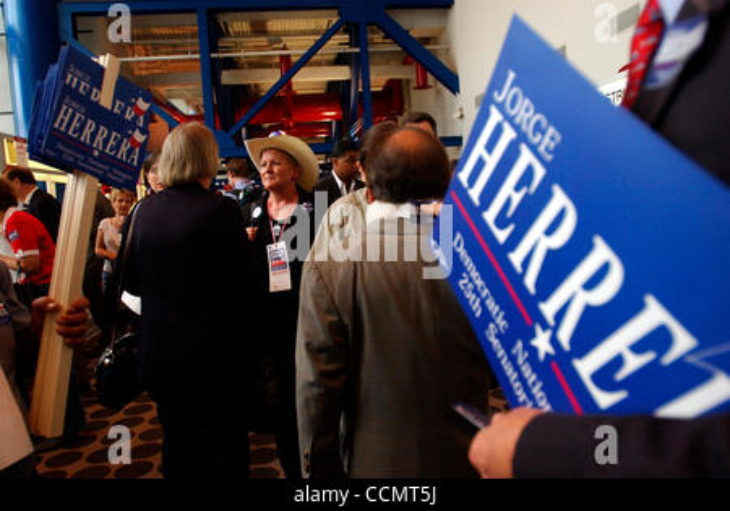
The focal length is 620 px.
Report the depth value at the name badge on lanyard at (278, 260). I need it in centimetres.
Approximately 237.2 centimetres

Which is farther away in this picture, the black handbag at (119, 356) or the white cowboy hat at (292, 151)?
The white cowboy hat

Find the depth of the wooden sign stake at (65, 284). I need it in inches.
Approximately 61.7 inches

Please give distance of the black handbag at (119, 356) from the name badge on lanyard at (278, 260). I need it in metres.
Approximately 0.668 metres

